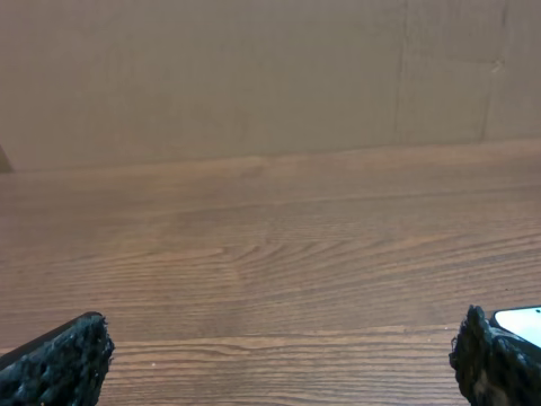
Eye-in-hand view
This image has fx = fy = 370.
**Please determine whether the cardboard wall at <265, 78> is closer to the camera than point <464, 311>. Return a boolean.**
false

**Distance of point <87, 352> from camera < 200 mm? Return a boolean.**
true

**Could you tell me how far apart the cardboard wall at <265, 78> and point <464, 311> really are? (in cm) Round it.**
I get 42 cm.

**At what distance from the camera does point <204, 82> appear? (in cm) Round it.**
56 cm from the camera.

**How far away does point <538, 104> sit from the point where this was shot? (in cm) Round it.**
About 55 cm.

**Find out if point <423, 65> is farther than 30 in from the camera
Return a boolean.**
false

